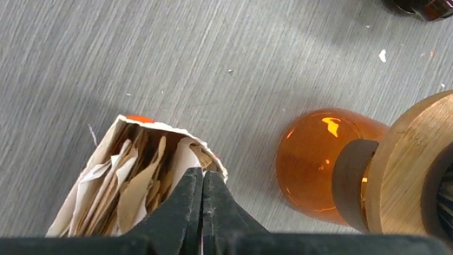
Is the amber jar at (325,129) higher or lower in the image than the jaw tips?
higher
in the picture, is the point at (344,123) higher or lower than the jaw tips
higher
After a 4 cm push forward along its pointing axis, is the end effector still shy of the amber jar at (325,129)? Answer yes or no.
yes
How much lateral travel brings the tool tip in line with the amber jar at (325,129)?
right 3.4 in
